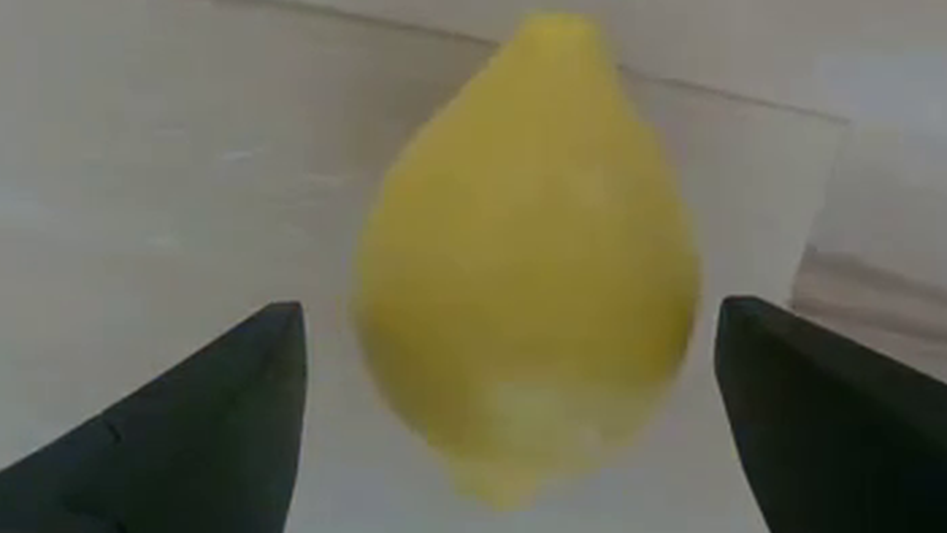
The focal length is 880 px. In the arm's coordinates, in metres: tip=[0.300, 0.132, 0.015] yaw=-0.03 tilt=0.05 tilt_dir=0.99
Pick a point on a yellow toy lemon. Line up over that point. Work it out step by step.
Yellow toy lemon: pixel (528, 261)
Where the gripper would land: (516, 331)
Error right in the image ≈ 0.000 m
Error up in the image ≈ 0.014 m
Image right, in the arm's axes = (cos(yaw), sin(yaw)) = (cos(-0.03), sin(-0.03)) = (1.000, -0.030)
Image up, in the arm's axes = (-sin(yaw), cos(yaw)) = (0.030, 1.000)
Move = error right × image right + error up × image up = 0.000 × (1.000, -0.030) + 0.014 × (0.030, 1.000) = (0.000, 0.014) m
Target = tip + move = (0.300, 0.132) + (0.000, 0.014) = (0.300, 0.146) m
Length of the move = √(0.000² + 0.014²) = 0.014 m
Already lined up (within 0.02 m)? 0.014 < 0.02, so yes
